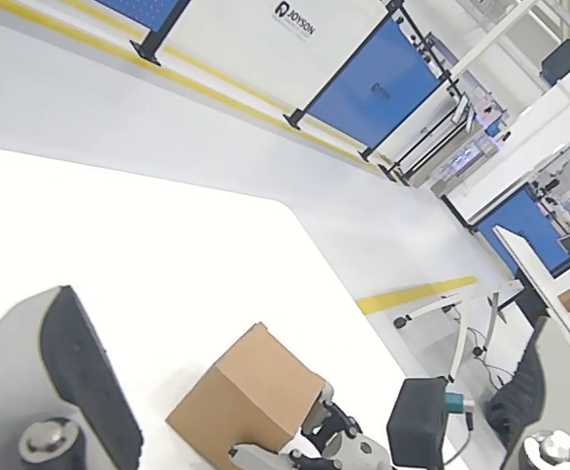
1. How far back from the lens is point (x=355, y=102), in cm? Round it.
388 cm
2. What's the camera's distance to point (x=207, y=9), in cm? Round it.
250 cm
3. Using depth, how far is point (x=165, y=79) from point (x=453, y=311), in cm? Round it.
238 cm
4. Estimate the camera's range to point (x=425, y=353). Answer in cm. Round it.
249 cm
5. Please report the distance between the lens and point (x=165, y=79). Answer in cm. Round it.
264 cm
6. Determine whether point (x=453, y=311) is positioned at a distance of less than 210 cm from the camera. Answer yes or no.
no
